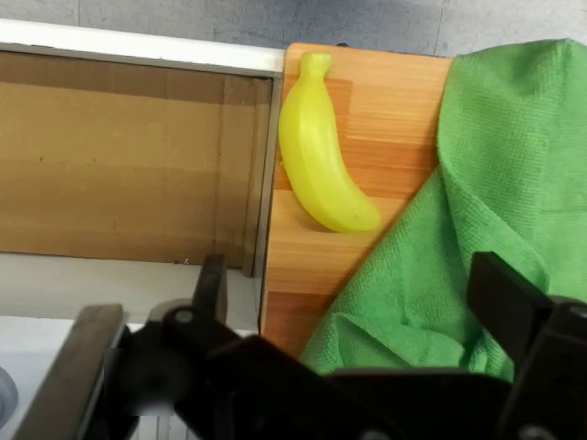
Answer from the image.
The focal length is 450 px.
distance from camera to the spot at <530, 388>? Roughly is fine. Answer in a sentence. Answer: From where the picture was taken, the spot at <530, 388> is about 3 inches away.
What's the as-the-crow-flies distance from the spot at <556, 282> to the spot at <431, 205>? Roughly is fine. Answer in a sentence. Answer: The estimated distance from the spot at <431, 205> to the spot at <556, 282> is 3 inches.
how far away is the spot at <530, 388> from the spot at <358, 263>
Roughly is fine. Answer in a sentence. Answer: The distance of the spot at <358, 263> from the spot at <530, 388> is about 6 inches.
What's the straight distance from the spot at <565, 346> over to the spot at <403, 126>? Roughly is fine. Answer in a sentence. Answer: The straight-line distance between the spot at <565, 346> and the spot at <403, 126> is 6 inches.
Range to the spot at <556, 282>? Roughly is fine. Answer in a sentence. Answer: The camera is separated from the spot at <556, 282> by 10 inches.
